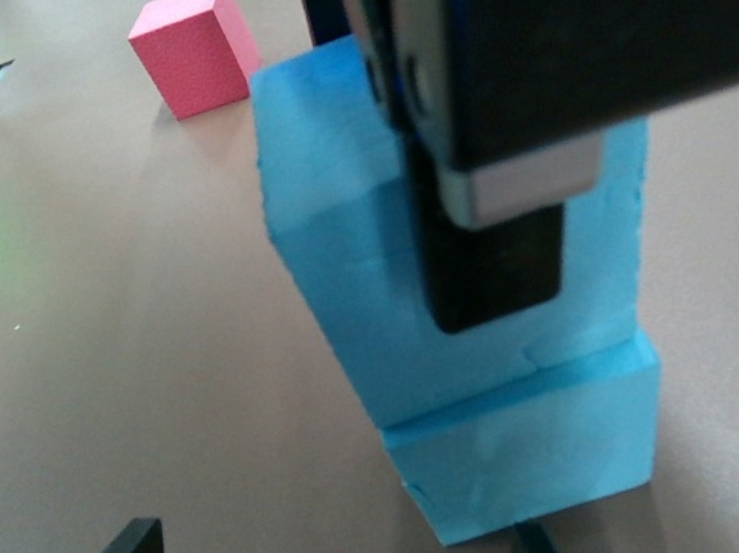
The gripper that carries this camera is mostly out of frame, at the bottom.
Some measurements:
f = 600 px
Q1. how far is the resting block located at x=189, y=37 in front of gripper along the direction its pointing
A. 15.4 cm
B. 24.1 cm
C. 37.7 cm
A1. B

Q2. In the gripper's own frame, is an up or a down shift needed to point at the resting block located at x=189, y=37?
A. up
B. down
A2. A

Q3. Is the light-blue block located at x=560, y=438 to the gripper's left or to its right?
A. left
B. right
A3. B

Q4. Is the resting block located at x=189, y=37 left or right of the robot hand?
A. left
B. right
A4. A

